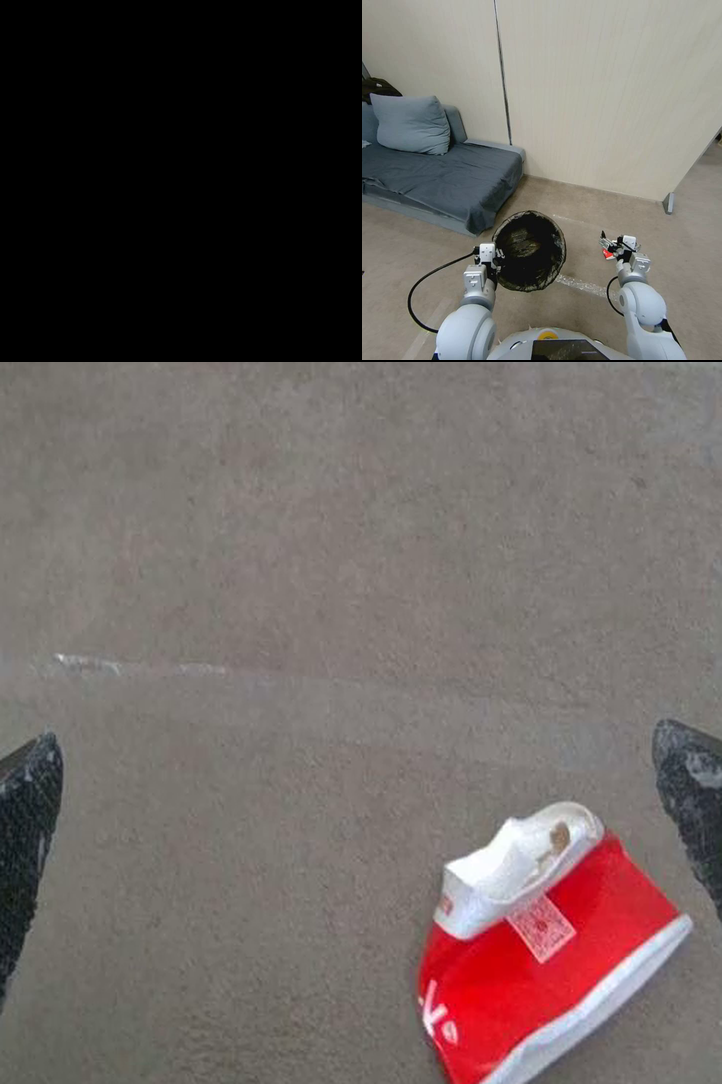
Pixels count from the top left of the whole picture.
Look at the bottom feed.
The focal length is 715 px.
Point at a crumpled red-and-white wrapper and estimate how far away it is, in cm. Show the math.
Pixel: (541, 968)
Endpoints: (422, 1025), (632, 860)
Size in pixels = sqrt((632 - 422)^2 + (1025 - 860)^2) = 267 px
Physical size: about 14.6 cm
Depth = focal length * physical size / size in pixels = 715 * 14.6 / 267 = 39.1 cm
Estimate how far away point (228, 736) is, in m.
0.488
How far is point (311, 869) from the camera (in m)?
0.436
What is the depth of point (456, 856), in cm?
44.3
